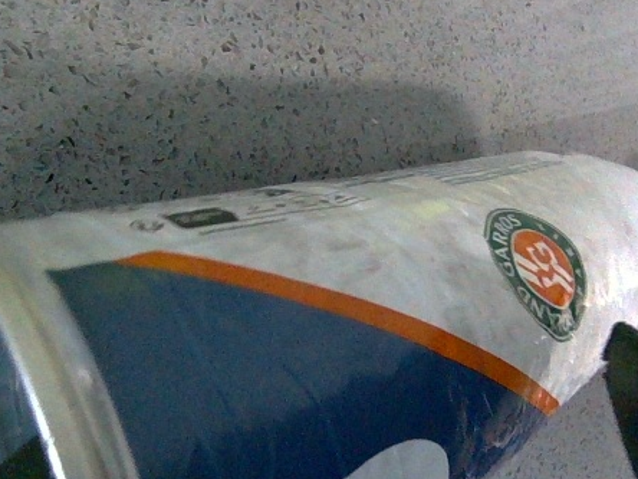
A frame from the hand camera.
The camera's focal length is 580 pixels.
Distance from the claw tips to the tennis can at (336, 397) is estimated at 2.5 centimeters.
